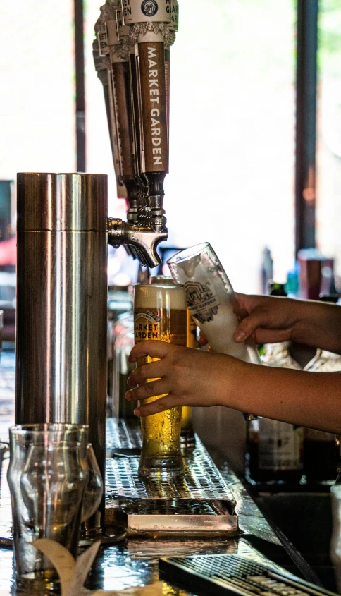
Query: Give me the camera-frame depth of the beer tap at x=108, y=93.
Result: approximately 1.71m
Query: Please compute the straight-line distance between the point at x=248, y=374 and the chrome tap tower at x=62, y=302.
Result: approximately 0.26m
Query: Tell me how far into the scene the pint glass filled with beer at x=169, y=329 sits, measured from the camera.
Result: approximately 1.46m
